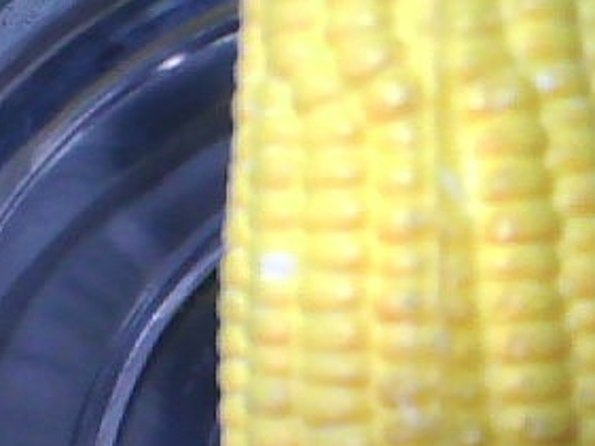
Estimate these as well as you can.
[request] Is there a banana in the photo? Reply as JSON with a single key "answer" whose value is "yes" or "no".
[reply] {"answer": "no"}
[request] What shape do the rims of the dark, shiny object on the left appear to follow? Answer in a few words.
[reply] Curved, like circular arcs
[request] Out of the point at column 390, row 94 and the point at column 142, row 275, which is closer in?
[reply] the point at column 390, row 94
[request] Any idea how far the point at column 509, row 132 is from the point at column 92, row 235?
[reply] 17.4 cm
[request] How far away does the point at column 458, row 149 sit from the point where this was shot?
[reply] 9.2 cm
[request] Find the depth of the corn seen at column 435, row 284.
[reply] 9.0 cm
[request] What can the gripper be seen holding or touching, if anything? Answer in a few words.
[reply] No gripper is visible
